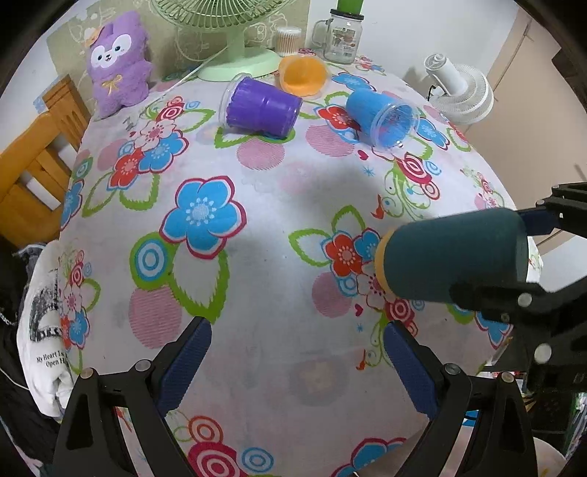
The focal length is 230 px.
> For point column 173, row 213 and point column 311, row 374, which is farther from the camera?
point column 173, row 213
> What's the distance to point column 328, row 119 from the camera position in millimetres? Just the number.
273
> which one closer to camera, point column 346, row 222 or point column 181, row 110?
point column 346, row 222
